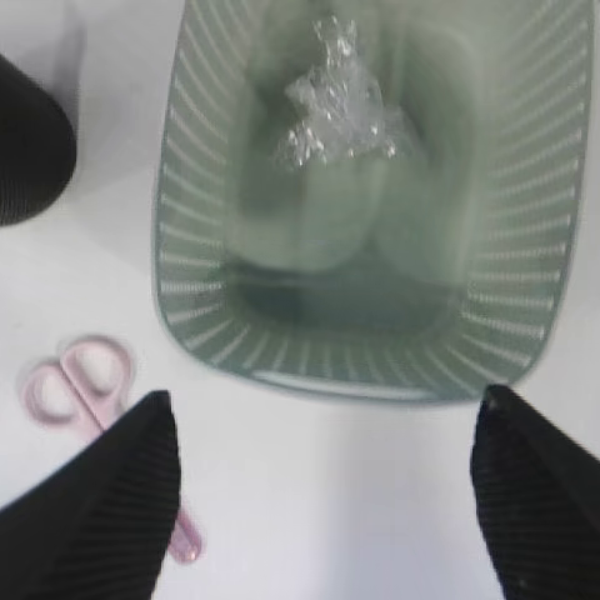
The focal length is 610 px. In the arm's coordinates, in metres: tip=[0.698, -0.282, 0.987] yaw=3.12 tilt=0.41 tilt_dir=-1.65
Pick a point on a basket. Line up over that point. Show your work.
Basket: at (366, 364)
Where the gripper would land: (307, 321)
Error right in the picture ≈ 0.024 m
Error up in the picture ≈ -0.014 m
Picture right, in the arm's axes = (cos(yaw), sin(yaw)) = (cos(3.12), sin(3.12)) = (-1.000, 0.022)
Picture up, in the arm's axes = (-sin(yaw), cos(yaw)) = (-0.022, -1.000)
Move = error right · picture right + error up · picture up = 0.024 · (-1.000, 0.022) + (-0.014) · (-0.022, -1.000) = (-0.024, 0.015) m
New position = tip + move = (0.698, -0.282) + (-0.024, 0.015) = (0.674, -0.267) m
Distance to move = √((-0.024)² + 0.015²) = 0.028 m
Already lined up (within 0.02 m)? 0.028 ≥ 0.02, so no
